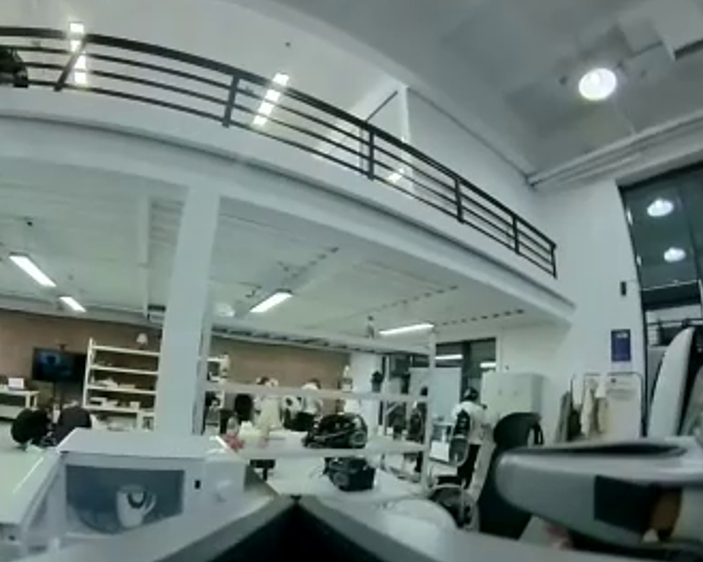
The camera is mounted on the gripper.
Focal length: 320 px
farther of the microwave located at (142, 490) and point (436, 253) = point (436, 253)
range to point (30, 199) = 1.98 meters
viewer distance to point (161, 178) = 1.68 meters
